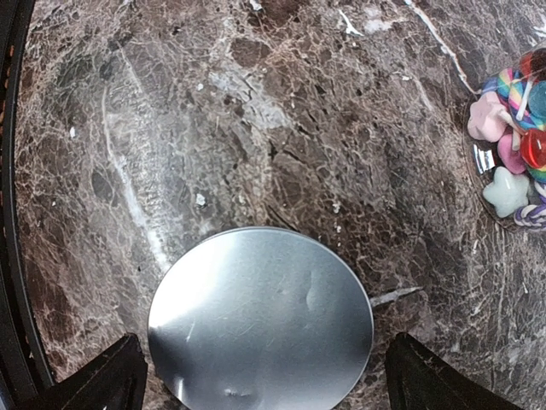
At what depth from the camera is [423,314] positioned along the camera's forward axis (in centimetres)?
11.0

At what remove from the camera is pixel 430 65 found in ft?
0.385

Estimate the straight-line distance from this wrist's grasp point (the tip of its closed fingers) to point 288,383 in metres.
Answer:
0.020

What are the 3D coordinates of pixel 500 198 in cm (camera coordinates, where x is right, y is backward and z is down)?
(10.5, -10.1, -0.3)

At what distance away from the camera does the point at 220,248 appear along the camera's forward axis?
0.101 metres

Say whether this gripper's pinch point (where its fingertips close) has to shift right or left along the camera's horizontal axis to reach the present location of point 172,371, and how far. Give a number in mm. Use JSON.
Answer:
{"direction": "left", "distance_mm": 37}

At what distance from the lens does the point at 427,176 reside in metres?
0.114

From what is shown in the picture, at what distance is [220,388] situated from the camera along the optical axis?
0.097m

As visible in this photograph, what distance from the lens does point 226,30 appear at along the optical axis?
0.117 m

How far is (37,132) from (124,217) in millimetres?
70

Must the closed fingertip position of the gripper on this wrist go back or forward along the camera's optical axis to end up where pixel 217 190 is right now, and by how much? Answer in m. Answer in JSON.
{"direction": "forward", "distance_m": 0.018}

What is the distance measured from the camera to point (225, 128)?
0.373 feet

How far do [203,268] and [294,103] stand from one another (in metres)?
0.074

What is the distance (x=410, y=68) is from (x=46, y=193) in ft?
0.596

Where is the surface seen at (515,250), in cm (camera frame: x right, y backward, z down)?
(13.0, -11.2, 2.4)

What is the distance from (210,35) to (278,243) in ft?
0.317

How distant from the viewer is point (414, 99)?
0.380ft

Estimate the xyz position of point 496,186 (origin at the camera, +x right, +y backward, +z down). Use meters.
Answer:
(0.103, -0.102, -0.008)

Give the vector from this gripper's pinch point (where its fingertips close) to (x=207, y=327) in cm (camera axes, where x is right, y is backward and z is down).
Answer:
(-2.1, -0.5, -0.8)

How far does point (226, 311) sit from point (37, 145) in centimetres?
11.9

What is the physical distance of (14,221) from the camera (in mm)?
110

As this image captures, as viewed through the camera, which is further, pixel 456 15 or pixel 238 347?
pixel 456 15
